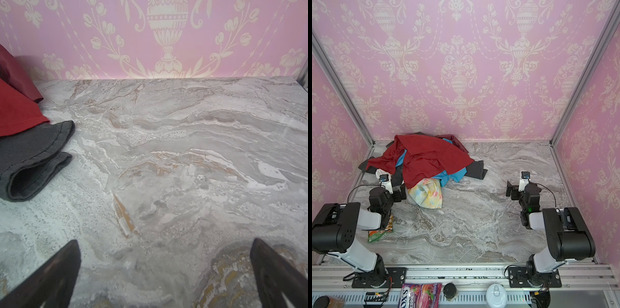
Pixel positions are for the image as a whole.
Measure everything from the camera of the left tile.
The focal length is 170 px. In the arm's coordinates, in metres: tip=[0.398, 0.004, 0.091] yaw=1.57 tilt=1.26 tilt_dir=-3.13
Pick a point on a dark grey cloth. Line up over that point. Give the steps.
Dark grey cloth: pixel (28, 162)
Where the gripper would land: (165, 281)
Error right in the image ≈ -0.162 m
Error up in the image ≈ 0.107 m
Image right, in the arm's axes = (cos(yaw), sin(yaw)) = (cos(1.57), sin(1.57)) = (0.001, 1.000)
Image up, in the arm's axes = (-sin(yaw), cos(yaw)) = (-1.000, 0.001)
Move = error right × image right + error up × image up = -0.162 × (0.001, 1.000) + 0.107 × (-1.000, 0.001) = (-0.107, -0.162) m
New position = tip + move = (0.398, 0.004) + (-0.107, -0.162) = (0.291, -0.158) m
Length of the move = √((-0.107)² + (-0.162)²) = 0.194 m
Lined up before moving (within 0.02 m)? 0.194 ≥ 0.02, so no
